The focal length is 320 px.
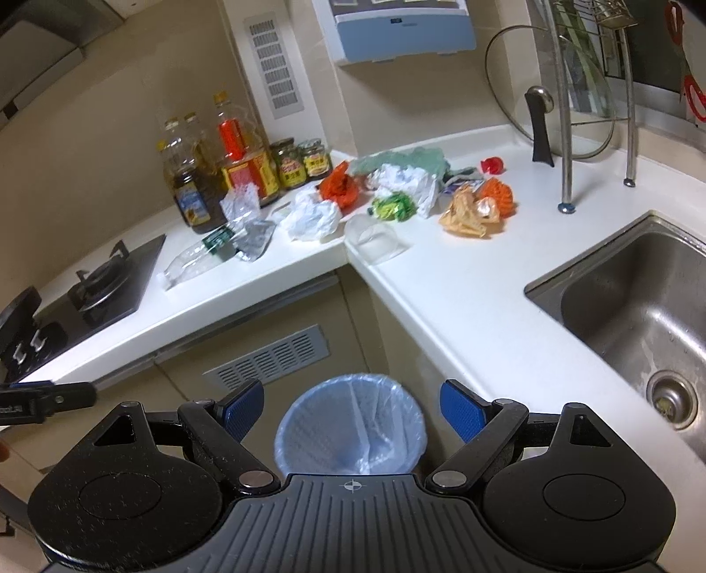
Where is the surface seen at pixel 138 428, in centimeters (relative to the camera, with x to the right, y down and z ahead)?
(-5.4, 3.2, 6.7)

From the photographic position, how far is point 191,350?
0.507 m

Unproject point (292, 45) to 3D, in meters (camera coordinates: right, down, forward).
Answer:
(-0.148, -0.660, 0.637)

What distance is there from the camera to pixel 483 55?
1.901ft

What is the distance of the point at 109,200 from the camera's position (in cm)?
78.1

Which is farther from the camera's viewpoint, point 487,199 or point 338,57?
point 338,57

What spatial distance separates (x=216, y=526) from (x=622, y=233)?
1.778 feet

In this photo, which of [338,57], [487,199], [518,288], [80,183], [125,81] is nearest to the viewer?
[518,288]

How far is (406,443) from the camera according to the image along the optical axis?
53.9 centimetres

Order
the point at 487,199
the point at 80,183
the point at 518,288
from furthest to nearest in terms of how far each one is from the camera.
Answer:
the point at 80,183 > the point at 487,199 > the point at 518,288

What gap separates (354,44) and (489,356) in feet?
1.793

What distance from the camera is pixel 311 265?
0.486 metres

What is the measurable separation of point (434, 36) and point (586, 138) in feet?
1.311

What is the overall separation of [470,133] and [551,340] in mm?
626

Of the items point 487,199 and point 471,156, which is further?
point 471,156

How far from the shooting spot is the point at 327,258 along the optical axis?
19.28 inches

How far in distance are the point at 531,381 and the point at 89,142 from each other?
115.7cm

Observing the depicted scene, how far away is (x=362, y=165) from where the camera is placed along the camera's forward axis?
581mm

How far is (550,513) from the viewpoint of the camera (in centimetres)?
4.2

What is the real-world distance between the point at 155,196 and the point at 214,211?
335 mm

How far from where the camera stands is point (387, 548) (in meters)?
0.040

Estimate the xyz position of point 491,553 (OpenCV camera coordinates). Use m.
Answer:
(0.021, 0.038, 0.036)

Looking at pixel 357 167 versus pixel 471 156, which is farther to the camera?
pixel 471 156
